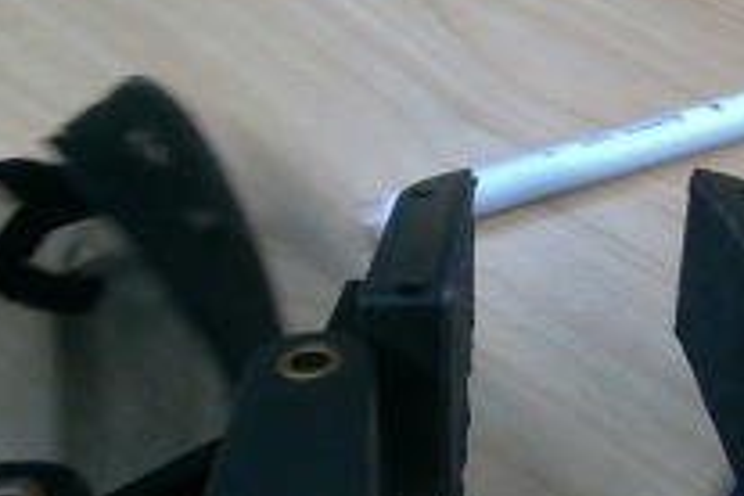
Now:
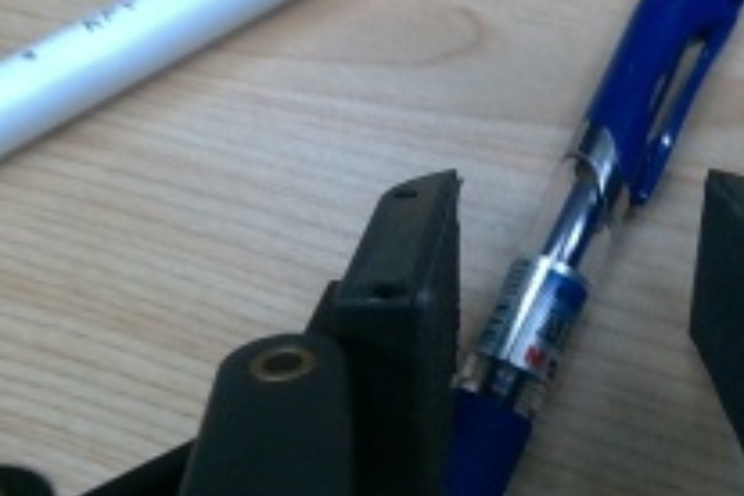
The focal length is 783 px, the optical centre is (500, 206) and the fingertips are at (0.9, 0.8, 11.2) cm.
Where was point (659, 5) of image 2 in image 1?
out of view
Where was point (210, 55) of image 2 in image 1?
[639, 174]
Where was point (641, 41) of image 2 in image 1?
out of view
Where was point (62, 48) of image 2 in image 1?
[568, 153]
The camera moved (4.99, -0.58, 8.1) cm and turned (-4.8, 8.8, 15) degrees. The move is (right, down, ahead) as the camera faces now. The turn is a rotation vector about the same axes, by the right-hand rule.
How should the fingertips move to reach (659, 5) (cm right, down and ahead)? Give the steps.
Same point in image 1: out of view, so can't triangulate
Depth by eye ≈ 12.3 cm
Right of the camera = (x - centre x) · depth / focal length = (659 - 500) · 12.3 / 783 = 2.5 cm
Down from the camera = (y - centre y) · depth / focal length = (5 - 206) · 12.3 / 783 = -3.2 cm
Offset = (right, down, depth) - fingertips = (2.5, -3.2, 12.3) - (0.9, 0.8, 11.2) = (1.6, -4.0, 1.1) cm
Would closing now pinch that exact spot? no
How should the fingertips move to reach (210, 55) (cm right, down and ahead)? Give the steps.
Same point in image 1: (639, 174)
Lens distortion: small
With the camera's turn undone = (639, 174) rotated by (4.8, -8.8, -15) degrees = (498, 90)
Disparity in x = 498 - 210 = 288 px
Pixels from centre = 498 - 500 = -2 px
Depth = (focal length · move right - pixels from centre · move ahead) / disparity = (783 · 4.99 - (-2) · 8.1) / 288 = (3907.17 - (-16.2)) / 288 = 3923.37 / 288 = 13.6 cm
Right of the camera = (x - centre x) · depth / focal length = (210 - 500) · 13.6 / 783 = -5.0 cm
Down from the camera = (y - centre y) · depth / focal length = (55 - 206) · 13.6 / 783 = -2.6 cm
Offset = (right, down, depth) - fingertips = (-5.0, -2.6, 13.6) - (0.9, 0.8, 11.2) = (-5.9, -3.4, 2.4) cm
Would closing now pinch that exact spot? no
